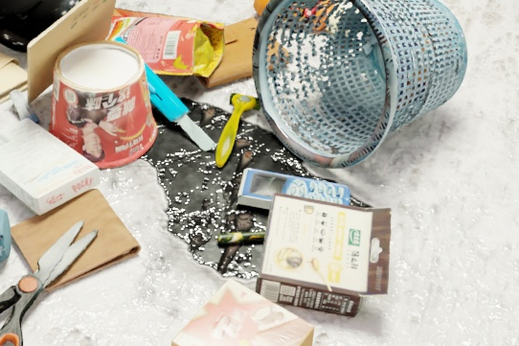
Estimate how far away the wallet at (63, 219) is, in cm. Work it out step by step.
Edge pixels: (26, 262), (120, 219)
Actual span across the line of sight ≈ 11.2 cm
Apparent span = sqrt((120 - 26)^2 + (262 - 219)^2) = 103 px
Focal length ≈ 880 px
Distance = focal length * actual span / apparent span = 880 * 11.2 / 103 = 95.7 cm
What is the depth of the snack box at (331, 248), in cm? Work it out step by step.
Edge pixels: (263, 250), (389, 267)
Actual span across the line of sight ≈ 13.2 cm
Apparent span = sqrt((389 - 263)^2 + (267 - 250)^2) = 127 px
Distance = focal length * actual span / apparent span = 880 * 13.2 / 127 = 91.5 cm
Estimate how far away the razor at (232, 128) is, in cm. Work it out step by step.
Edge pixels: (243, 94), (221, 168)
Actual span across the line of sight ≈ 9.6 cm
Apparent span = sqrt((243 - 221)^2 + (168 - 94)^2) = 77 px
Distance = focal length * actual span / apparent span = 880 * 9.6 / 77 = 109.7 cm
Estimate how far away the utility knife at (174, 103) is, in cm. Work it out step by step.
Edge pixels: (144, 72), (215, 148)
Actual span across the line of sight ≈ 13.2 cm
Apparent span = sqrt((215 - 144)^2 + (148 - 72)^2) = 104 px
Distance = focal length * actual span / apparent span = 880 * 13.2 / 104 = 111.7 cm
